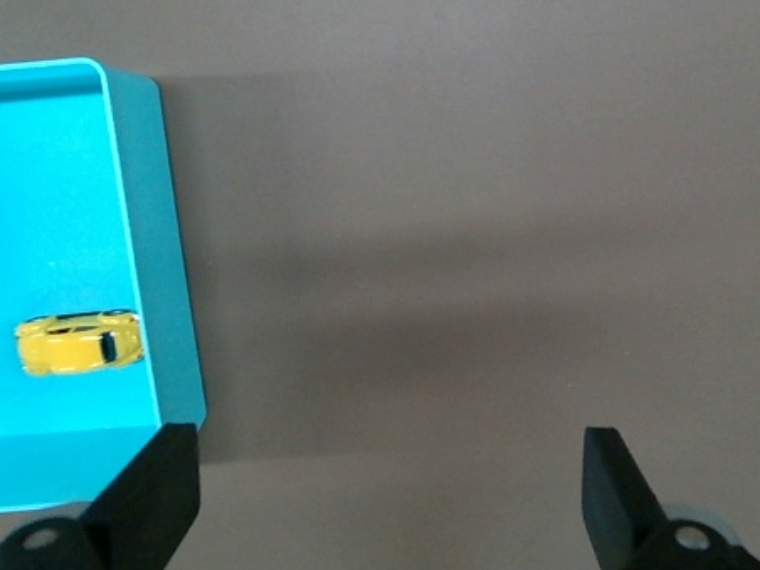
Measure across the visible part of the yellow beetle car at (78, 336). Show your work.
True size ≈ 5.1 cm
Edges: (77, 312), (82, 373)
Size in pixels = sqrt((82 - 77)^2 + (373 - 312)^2) = 61 px
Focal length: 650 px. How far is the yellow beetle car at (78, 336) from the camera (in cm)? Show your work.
Distance = focal length * true size / size in pixels = 650 * 5.1 / 61 = 54.3 cm
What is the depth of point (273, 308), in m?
0.556
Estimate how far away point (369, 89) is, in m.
0.523
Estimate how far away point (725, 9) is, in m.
0.510
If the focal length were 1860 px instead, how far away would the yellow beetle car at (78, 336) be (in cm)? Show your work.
Distance = focal length * true size / size in pixels = 1860 * 5.1 / 61 = 155.5 cm
